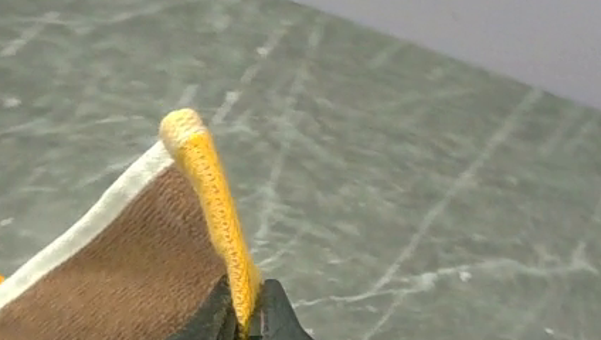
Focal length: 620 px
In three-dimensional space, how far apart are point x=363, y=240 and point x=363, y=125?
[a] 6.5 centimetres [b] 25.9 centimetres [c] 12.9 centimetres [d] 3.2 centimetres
[c] 12.9 centimetres
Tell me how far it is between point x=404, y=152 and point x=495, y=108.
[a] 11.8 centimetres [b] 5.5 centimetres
[a] 11.8 centimetres
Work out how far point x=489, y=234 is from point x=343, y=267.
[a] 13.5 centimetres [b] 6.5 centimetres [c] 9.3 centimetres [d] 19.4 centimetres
[a] 13.5 centimetres
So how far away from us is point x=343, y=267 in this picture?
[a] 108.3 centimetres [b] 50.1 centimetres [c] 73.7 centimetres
[b] 50.1 centimetres
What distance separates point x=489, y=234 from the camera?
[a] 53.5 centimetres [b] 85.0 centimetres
[a] 53.5 centimetres
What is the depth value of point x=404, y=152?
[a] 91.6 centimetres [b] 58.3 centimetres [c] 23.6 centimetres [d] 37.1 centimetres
[b] 58.3 centimetres
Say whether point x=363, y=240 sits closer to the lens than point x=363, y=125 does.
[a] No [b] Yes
[b] Yes
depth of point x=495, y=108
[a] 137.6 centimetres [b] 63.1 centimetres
[b] 63.1 centimetres
